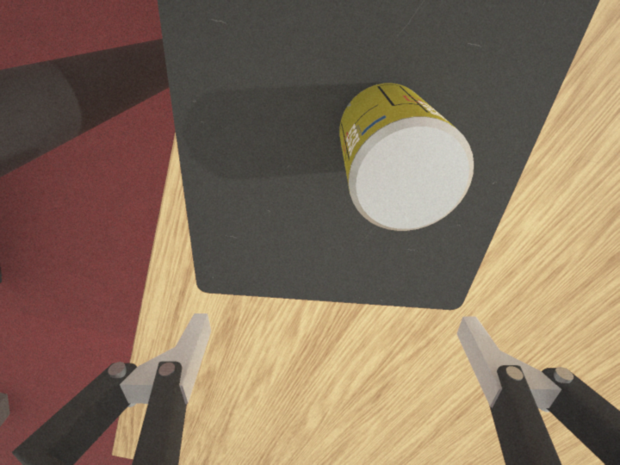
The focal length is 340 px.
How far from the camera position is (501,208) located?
336 millimetres

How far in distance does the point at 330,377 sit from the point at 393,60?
0.412 m

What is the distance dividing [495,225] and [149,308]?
407mm

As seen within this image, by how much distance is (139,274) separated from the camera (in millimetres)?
1484

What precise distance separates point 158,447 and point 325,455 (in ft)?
2.114

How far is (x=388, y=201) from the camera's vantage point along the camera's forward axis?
21.0cm

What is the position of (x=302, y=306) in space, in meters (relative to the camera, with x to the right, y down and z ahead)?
(-0.009, 0.091, 0.416)

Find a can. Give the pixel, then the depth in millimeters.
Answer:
(402, 158), 195 millimeters

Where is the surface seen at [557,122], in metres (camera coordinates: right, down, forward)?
(0.211, -0.093, 0.290)

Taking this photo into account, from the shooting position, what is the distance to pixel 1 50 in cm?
101.5

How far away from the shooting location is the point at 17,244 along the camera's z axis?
1406mm

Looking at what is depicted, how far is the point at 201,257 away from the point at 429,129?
27.8 centimetres

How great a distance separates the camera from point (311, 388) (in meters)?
0.508

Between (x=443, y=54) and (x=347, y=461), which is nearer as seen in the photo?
(x=443, y=54)

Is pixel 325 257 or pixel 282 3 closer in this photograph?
pixel 282 3

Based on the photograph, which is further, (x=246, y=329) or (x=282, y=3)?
(x=246, y=329)

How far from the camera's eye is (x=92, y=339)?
1728 mm

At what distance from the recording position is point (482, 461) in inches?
24.50
